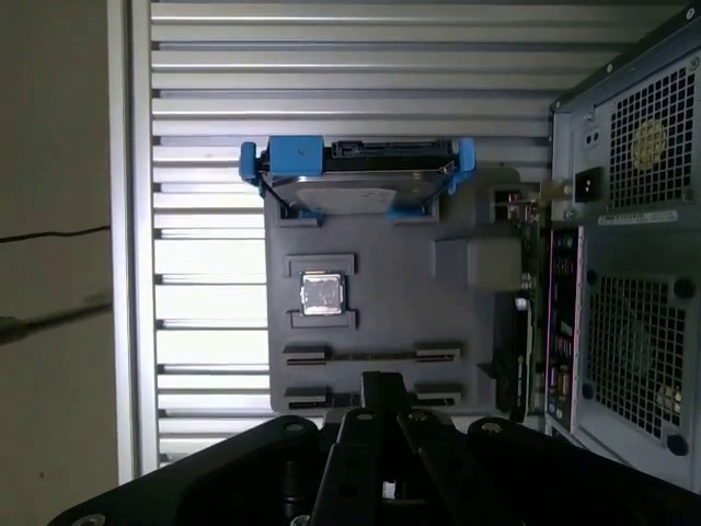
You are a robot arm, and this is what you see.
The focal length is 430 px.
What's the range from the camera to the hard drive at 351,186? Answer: 0.237 m
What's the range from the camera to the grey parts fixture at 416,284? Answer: 0.365 m
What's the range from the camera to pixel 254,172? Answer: 0.212 m
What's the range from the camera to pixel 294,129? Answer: 0.367 m
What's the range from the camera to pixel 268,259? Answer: 0.364 m
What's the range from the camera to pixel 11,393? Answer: 1.177 m
